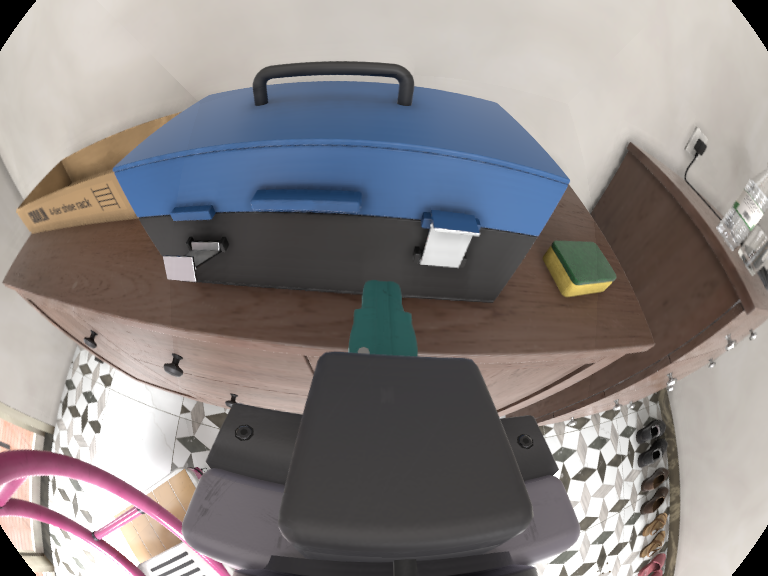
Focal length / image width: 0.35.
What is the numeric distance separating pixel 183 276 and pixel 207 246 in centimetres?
3.9

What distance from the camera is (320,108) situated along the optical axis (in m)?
0.165

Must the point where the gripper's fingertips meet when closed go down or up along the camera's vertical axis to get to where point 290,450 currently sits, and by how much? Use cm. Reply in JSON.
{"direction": "down", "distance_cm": 3.2}

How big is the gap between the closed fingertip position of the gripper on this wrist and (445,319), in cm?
10.1

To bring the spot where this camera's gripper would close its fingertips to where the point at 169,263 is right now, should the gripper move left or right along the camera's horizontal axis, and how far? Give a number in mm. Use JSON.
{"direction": "left", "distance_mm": 154}

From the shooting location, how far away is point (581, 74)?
0.997ft

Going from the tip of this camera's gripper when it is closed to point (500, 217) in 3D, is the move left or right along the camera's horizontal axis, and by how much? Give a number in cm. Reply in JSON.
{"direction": "right", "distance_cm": 8.2}

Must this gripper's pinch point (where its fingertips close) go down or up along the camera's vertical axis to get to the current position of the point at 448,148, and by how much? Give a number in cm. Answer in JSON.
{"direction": "up", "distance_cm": 8.2}

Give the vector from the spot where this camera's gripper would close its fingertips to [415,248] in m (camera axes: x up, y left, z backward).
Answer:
(0.032, -0.025, -0.029)

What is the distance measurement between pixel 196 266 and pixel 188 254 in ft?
0.115

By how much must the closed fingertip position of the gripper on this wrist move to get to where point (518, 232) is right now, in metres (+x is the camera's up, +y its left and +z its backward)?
(0.044, -0.102, -0.014)

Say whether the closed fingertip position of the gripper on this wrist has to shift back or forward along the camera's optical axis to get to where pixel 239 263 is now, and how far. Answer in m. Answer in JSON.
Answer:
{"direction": "forward", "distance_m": 0.050}

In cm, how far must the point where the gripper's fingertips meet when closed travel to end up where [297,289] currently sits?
11.4

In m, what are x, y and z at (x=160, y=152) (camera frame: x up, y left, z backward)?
(0.095, 0.157, -0.128)

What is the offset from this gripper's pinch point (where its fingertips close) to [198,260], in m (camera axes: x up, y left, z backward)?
(0.024, 0.136, -0.001)

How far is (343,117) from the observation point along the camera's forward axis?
154 millimetres

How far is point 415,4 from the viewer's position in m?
0.259

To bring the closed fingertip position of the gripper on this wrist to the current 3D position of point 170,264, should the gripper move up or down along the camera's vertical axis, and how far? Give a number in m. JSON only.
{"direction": "up", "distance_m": 0.020}

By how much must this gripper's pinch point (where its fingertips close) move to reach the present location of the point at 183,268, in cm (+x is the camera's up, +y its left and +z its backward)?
(1.7, 14.0, 1.3)
